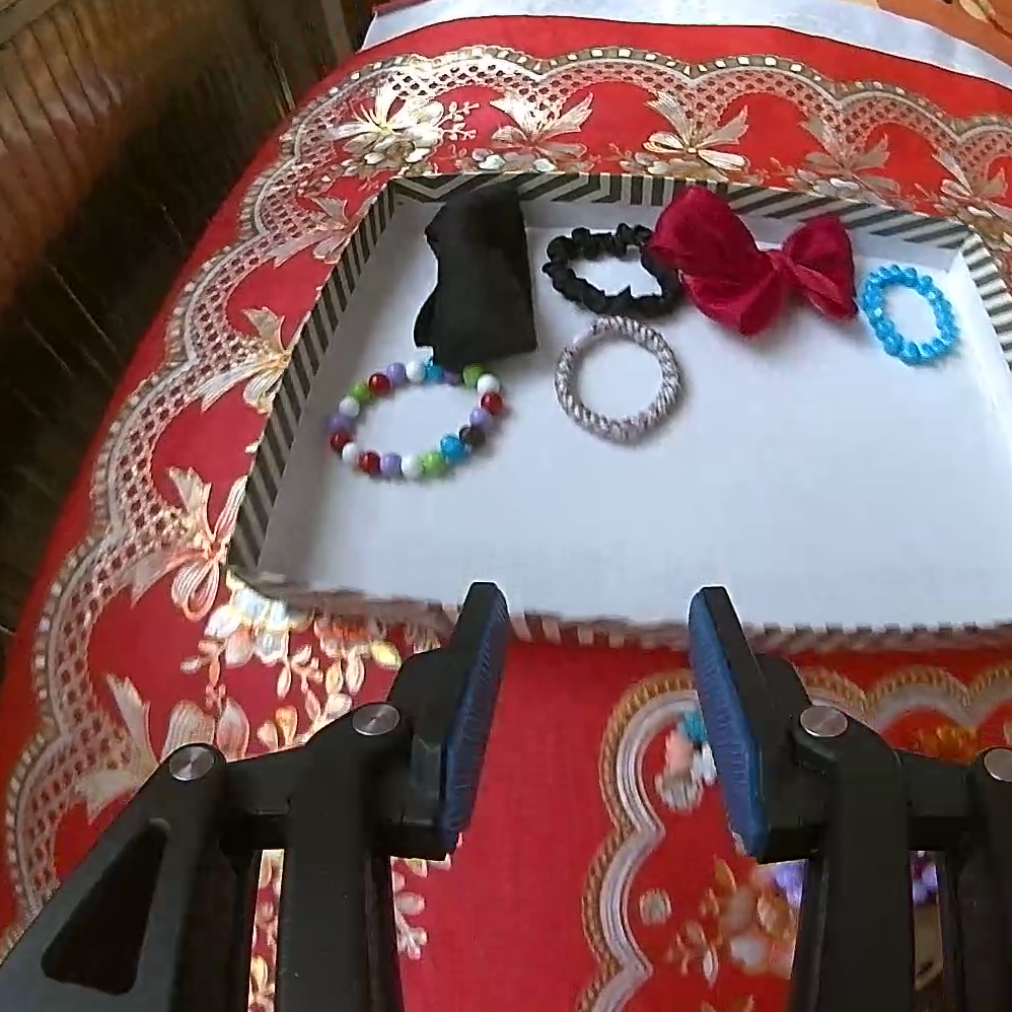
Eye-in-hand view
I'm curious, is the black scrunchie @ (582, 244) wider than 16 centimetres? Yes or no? no
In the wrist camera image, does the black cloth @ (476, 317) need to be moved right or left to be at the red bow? right
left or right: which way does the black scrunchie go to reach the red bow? right
